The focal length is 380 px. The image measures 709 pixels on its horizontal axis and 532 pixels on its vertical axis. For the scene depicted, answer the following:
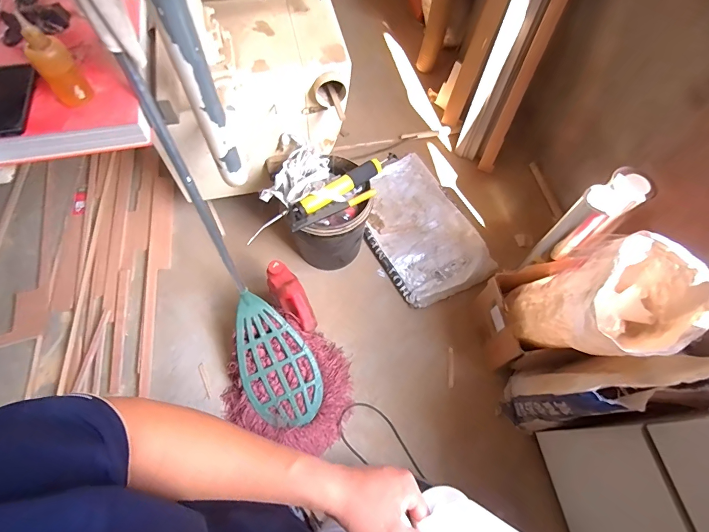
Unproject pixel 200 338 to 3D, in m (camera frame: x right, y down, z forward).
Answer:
(-0.630, 0.296, 1.561)

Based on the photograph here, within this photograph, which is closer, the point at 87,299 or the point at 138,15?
the point at 138,15

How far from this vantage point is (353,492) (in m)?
0.369

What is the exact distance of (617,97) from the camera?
1.489 meters

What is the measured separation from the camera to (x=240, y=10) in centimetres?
122.6

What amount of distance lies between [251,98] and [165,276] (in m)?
0.870

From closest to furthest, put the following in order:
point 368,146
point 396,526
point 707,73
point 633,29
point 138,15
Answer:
point 396,526, point 138,15, point 707,73, point 633,29, point 368,146

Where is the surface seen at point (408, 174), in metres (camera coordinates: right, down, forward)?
(0.271, -0.459, 1.918)

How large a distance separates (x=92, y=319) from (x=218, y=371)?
538mm

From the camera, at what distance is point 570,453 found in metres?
1.271

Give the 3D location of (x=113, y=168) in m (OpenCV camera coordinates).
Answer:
(-1.137, -0.458, 1.795)

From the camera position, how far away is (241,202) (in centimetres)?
163.7

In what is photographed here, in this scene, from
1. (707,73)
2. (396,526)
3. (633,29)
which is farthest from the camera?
(633,29)

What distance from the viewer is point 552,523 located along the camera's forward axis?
4.308 feet

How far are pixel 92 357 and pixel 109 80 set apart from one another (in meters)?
1.128

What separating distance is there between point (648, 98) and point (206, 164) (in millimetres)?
1613

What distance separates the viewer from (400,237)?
5.742 feet

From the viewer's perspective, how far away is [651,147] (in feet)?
4.379

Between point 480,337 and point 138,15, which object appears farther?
point 480,337

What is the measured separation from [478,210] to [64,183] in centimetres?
196.5

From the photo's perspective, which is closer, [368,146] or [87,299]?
[87,299]

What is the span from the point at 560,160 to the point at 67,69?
184.5cm

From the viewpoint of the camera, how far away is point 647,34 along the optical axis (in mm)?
1346
